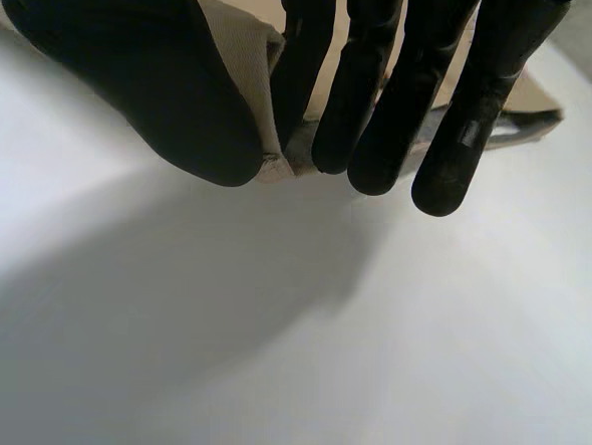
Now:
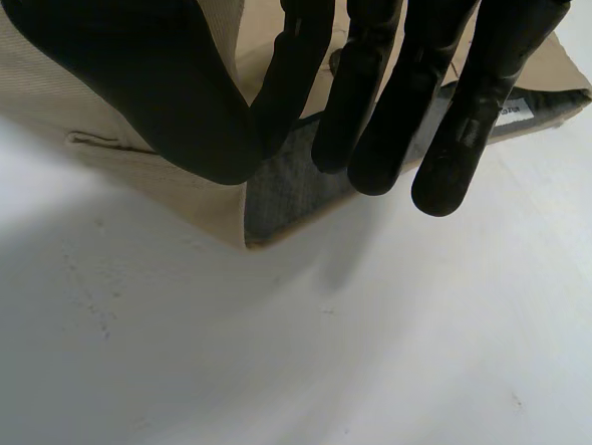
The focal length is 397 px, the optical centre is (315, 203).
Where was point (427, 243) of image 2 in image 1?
[371, 379]
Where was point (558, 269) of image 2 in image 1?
[526, 367]
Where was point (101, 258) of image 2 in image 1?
out of view
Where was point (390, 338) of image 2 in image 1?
out of view
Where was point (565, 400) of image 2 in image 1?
out of view
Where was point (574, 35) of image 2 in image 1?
hidden
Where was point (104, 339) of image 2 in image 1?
out of view
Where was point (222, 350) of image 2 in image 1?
out of view
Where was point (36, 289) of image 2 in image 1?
out of view
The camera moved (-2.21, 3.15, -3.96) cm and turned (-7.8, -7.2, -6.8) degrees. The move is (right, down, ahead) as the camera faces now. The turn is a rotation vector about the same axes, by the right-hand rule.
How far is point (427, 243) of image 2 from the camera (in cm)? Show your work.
Match in image 1: (371, 379)
Lens distortion: small
With the camera's turn undone = (371, 379) rotated by (7.8, 7.2, 6.8) degrees = (401, 329)
Disparity in y = 329 - 243 = 86 px
Pixels from centre = 329 - 203 = 126 px
Depth = (focal length * move down - pixels from centre * move ahead) / disparity = (397 * 3.15 - 126 * (-3.96)) / 86 = (1250.55 - (-498.96)) / 86 = 1749.51 / 86 = 20.3 cm
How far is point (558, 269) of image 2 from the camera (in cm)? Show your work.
Match in image 1: (526, 367)
Lens distortion: small
With the camera's turn undone = (526, 367) rotated by (7.8, 7.2, 6.8) degrees = (563, 343)
Disparity in y = 343 - 269 = 74 px
Pixels from centre = 343 - 203 = 140 px
Depth = (focal length * move down - pixels from centre * move ahead) / disparity = (397 * 3.15 - 140 * (-3.96)) / 74 = (1250.55 - (-554.4)) / 74 = 1804.95 / 74 = 24.4 cm
